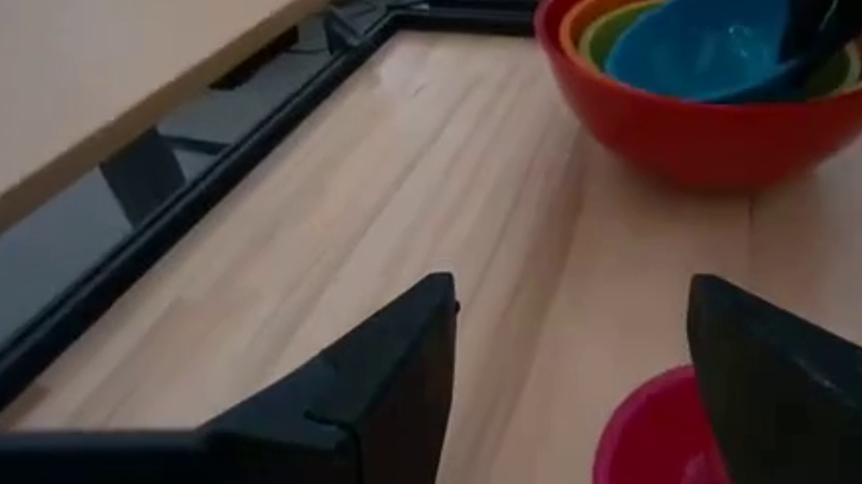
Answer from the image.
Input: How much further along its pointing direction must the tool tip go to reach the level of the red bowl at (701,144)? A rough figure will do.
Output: 273mm
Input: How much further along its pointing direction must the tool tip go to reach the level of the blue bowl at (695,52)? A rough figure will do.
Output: 419mm
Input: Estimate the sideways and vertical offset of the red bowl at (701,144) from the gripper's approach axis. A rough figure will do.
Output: 93mm right, 45mm down
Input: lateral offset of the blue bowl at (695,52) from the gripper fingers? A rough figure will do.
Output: 121mm right
